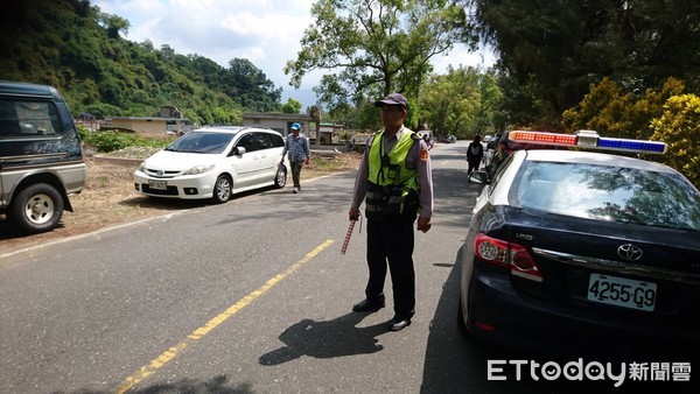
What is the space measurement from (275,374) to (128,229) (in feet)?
16.3

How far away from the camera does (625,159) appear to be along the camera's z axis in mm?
3826

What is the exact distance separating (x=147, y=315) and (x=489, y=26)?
17.7m

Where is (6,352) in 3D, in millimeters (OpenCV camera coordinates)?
(-2438, 1105, 3162)

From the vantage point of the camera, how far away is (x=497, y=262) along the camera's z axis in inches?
106

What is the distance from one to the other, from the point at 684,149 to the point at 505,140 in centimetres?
381

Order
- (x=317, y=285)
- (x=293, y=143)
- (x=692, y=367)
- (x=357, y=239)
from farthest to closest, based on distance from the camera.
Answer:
(x=293, y=143), (x=357, y=239), (x=317, y=285), (x=692, y=367)

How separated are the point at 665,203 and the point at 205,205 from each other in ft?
26.2

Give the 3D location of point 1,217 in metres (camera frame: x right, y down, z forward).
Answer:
(-5.83, 0.34, 7.46)

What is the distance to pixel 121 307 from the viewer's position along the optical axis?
3.96 meters

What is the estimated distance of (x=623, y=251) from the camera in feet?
8.04

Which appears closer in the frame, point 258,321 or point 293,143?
point 258,321

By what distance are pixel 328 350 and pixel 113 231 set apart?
4.88 meters

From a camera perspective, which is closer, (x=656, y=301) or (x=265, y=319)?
(x=656, y=301)

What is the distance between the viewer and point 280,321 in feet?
12.3

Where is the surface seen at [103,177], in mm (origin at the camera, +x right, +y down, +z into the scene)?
(-6468, -505, 11680)

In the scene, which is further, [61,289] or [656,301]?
[61,289]

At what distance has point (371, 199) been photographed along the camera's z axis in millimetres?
3609

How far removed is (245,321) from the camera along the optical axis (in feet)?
12.3

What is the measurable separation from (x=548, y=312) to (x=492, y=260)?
42 centimetres

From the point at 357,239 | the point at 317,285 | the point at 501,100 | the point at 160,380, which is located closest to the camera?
the point at 160,380

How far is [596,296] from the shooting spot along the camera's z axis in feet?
8.24

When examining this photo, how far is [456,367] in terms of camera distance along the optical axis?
10.3 feet
